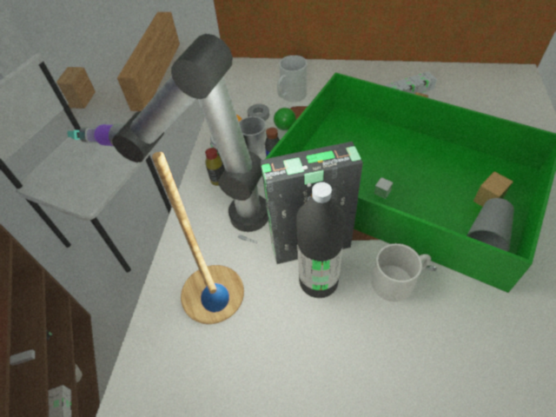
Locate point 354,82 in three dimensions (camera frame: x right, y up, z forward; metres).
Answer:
(0.216, 0.359, 1.188)

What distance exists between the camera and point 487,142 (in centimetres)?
110.5

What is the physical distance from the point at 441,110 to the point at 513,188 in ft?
0.88

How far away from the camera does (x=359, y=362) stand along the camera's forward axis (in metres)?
0.82

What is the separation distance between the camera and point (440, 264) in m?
0.93

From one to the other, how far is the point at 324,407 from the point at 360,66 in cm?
108.5

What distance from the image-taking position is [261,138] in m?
1.14

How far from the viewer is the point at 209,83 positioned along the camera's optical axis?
699 mm

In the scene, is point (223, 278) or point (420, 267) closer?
point (420, 267)

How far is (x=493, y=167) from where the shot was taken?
3.614ft

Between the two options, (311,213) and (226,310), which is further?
(226,310)

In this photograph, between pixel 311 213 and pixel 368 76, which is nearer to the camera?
pixel 311 213

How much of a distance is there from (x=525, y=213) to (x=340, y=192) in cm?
51.6

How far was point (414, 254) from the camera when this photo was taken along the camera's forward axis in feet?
2.83

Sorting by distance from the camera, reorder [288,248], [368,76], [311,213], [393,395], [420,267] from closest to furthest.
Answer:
[311,213]
[393,395]
[420,267]
[288,248]
[368,76]

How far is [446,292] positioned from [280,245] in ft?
1.22

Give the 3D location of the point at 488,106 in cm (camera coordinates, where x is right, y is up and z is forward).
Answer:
(63.3, 30.7, 125.6)

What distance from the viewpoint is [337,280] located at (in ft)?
2.90

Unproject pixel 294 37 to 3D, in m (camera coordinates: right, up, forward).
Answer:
(0.054, 0.574, 1.407)

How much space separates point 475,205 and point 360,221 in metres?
0.30

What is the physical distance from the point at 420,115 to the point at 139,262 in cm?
149.5

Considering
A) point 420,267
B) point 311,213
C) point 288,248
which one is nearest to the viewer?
point 311,213

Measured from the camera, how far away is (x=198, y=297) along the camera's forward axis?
908 mm
